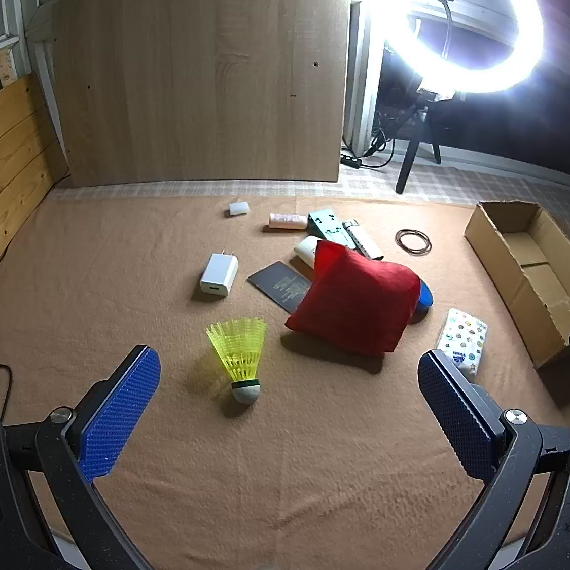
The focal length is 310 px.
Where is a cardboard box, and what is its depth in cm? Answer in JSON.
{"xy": [548, 289], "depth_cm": 36.7}
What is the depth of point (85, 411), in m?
0.064
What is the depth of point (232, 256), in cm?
38.1
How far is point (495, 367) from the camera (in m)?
0.296
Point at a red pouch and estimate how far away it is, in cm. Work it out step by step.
Pixel: (359, 303)
Edges: (312, 284), (408, 321)
Span in the image = sqrt((408 - 312)**2 + (321 - 284)**2) = 103 px
Physical span ~ 10.6 cm
Depth = focal length * physical span / span in the image = 310 * 10.6 / 103 = 31.9 cm
